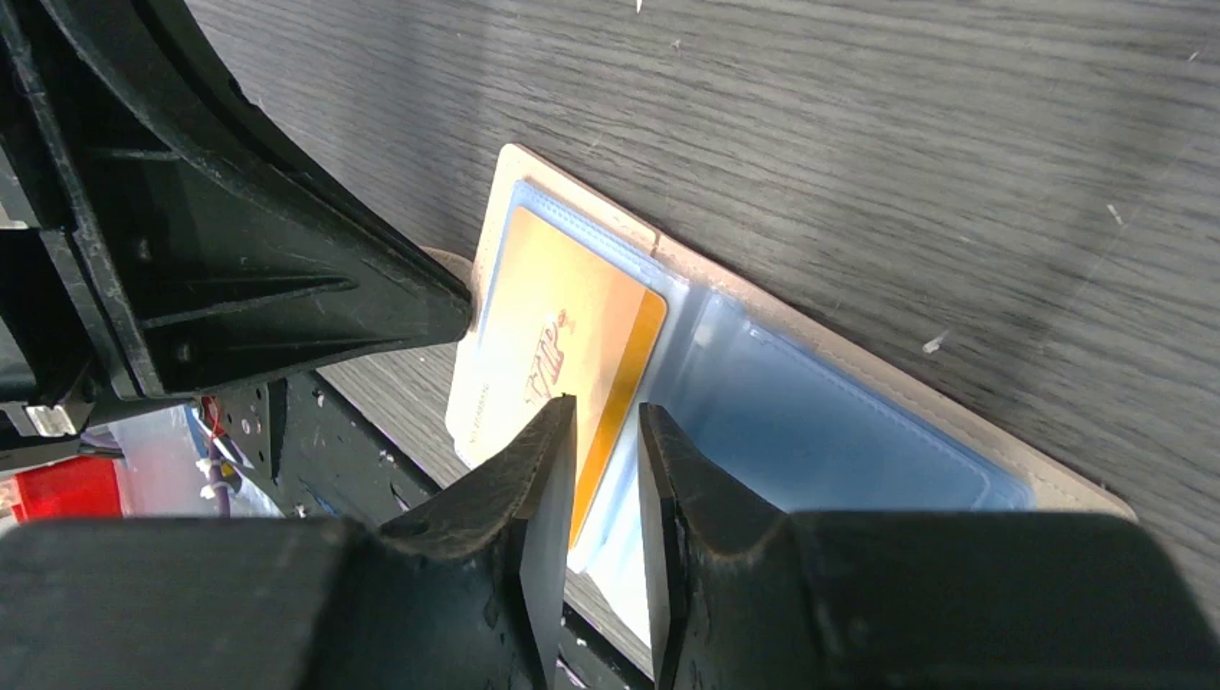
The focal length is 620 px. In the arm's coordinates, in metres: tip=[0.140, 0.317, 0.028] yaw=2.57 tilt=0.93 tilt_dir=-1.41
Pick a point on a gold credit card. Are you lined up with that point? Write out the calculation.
Gold credit card: pixel (573, 322)
Going straight down, the gripper lands at: (628, 407)
Gap right in the image ≈ -0.018 m
Gap up in the image ≈ 0.019 m
Image right, in the arm's axes = (cos(yaw), sin(yaw)) = (cos(2.57), sin(2.57)) = (-0.841, 0.541)
Image up, in the arm's axes = (-sin(yaw), cos(yaw)) = (-0.541, -0.841)
Move = gap right * image right + gap up * image up = -0.018 * (-0.841, 0.541) + 0.019 * (-0.541, -0.841) = (0.005, -0.026) m
New position = tip + move = (0.140, 0.317) + (0.005, -0.026) = (0.145, 0.291) m
Length of the move = sqrt(0.005^2 + (-0.026)^2) = 0.026 m
Lined up (within 0.02 m)? 0.026 >= 0.02, so no
